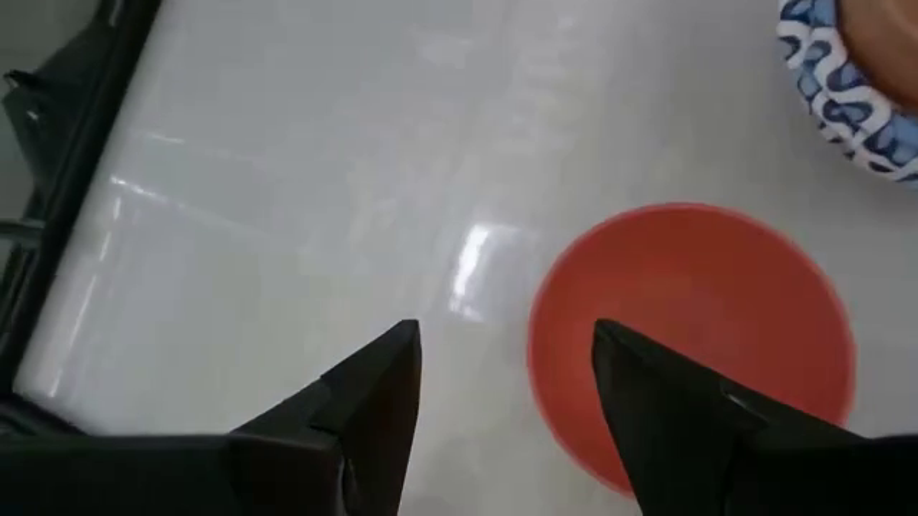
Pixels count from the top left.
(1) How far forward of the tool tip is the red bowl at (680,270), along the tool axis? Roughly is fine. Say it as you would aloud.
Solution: Seventeen centimetres.
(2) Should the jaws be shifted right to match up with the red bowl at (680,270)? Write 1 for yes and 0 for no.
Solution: 1
